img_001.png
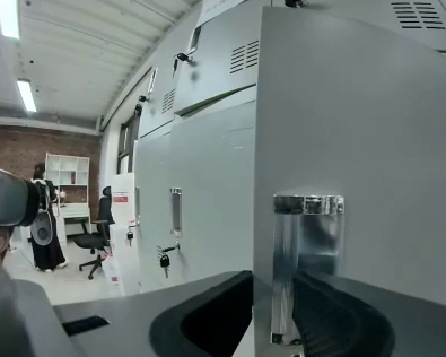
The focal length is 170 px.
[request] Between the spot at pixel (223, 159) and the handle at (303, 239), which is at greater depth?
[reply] spot at pixel (223, 159)
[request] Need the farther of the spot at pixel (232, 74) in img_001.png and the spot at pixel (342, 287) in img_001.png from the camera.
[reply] spot at pixel (232, 74) in img_001.png
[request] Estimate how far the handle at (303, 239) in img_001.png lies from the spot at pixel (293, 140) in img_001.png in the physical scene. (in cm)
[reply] 6.3
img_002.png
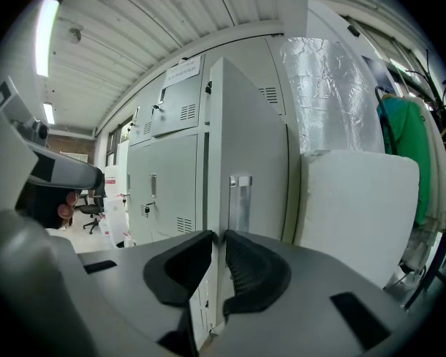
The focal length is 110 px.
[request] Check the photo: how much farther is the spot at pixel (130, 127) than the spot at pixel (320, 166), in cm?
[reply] 36.1
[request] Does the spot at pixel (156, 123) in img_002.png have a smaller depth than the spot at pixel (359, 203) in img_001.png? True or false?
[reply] false
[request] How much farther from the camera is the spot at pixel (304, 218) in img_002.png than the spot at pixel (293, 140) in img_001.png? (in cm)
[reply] 12.3
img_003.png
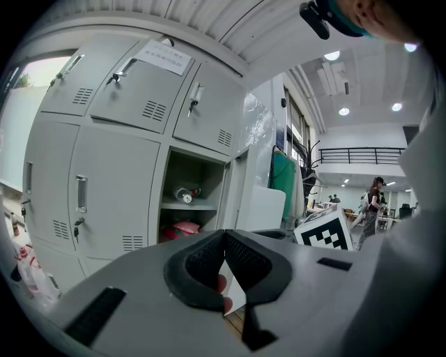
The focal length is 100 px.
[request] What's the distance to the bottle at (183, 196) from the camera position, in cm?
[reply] 43.3
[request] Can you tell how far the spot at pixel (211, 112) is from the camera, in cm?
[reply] 40.0
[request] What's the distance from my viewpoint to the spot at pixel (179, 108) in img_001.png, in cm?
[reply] 41.3
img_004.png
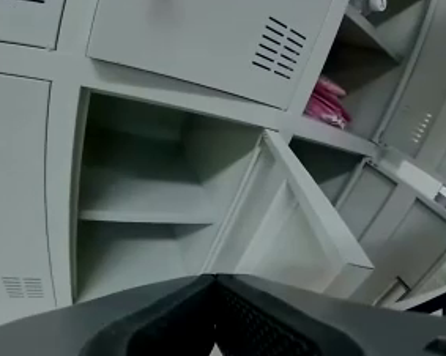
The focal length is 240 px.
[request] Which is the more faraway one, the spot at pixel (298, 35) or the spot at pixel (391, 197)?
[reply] spot at pixel (391, 197)
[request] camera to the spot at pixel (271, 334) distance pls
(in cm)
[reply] 7.4
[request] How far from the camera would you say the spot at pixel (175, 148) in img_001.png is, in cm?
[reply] 41.9
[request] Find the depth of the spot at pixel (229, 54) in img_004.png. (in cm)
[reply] 24.0
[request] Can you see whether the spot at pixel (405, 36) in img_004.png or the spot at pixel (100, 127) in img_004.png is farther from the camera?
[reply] spot at pixel (100, 127) in img_004.png
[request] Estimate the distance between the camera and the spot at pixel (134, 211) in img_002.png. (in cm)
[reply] 54.8
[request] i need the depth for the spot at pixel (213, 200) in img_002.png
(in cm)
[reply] 11.0
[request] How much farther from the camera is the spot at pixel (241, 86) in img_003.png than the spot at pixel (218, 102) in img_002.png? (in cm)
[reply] 38.7
